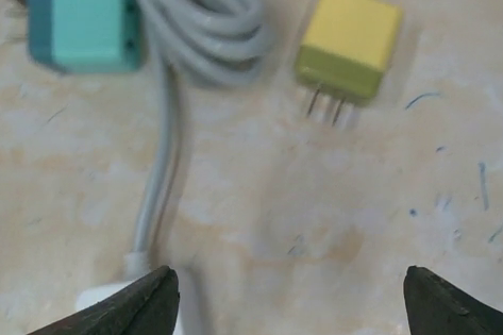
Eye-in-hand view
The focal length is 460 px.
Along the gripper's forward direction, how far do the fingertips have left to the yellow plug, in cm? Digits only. 11.3
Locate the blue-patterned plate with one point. Blue-patterned plate not found.
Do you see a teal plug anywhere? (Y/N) Y.
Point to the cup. No cup in view.
